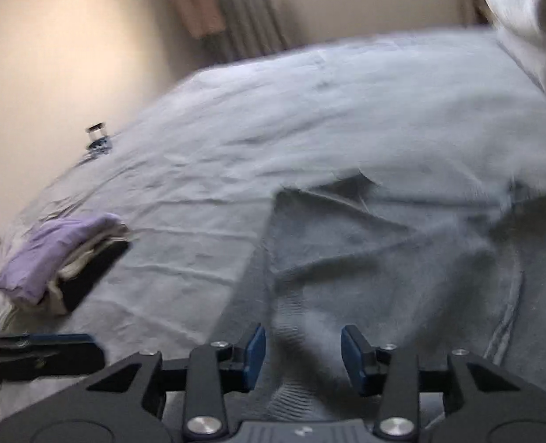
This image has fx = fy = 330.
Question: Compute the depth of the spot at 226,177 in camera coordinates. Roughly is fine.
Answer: The spot at 226,177 has a depth from the camera of 46 cm.

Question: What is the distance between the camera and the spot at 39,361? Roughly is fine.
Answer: In camera coordinates, the spot at 39,361 has a depth of 19 cm.

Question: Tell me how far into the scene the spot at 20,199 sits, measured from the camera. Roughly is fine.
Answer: The camera sees the spot at 20,199 at a depth of 143 cm.

